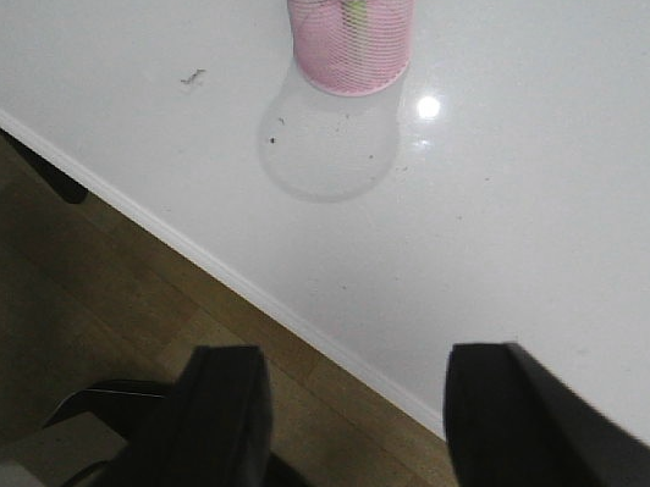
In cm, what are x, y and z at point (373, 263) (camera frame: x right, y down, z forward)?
(2.9, 1.2, 36.1)

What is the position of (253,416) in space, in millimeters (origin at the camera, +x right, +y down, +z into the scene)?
(-11, 27, 96)

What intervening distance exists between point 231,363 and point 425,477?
1053 millimetres

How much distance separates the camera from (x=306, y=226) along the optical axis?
0.371m

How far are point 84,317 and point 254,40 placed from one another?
954 mm

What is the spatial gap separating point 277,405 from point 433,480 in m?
0.304

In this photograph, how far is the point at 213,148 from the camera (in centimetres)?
39.3

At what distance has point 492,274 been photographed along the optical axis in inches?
13.97

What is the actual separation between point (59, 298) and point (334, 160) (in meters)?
1.023

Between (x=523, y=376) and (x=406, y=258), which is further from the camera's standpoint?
(x=406, y=258)

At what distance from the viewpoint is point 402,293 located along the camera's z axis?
354mm

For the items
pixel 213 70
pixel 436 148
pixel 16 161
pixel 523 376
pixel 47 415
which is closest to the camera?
pixel 523 376

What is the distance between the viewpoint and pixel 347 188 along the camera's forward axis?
0.378 m

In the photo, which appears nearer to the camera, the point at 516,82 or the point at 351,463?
the point at 516,82

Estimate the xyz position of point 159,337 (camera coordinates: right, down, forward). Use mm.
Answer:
(-324, 184, 1197)

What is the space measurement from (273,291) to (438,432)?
0.400 ft

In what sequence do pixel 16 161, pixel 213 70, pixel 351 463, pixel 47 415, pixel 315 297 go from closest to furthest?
pixel 315 297 → pixel 213 70 → pixel 351 463 → pixel 47 415 → pixel 16 161

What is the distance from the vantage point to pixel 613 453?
3.00 inches

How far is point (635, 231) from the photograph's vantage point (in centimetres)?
36.0

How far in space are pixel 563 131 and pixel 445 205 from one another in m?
0.094

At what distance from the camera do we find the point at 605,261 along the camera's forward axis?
35.4cm

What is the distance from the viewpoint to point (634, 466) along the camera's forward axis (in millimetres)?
74

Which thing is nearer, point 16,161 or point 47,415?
point 47,415
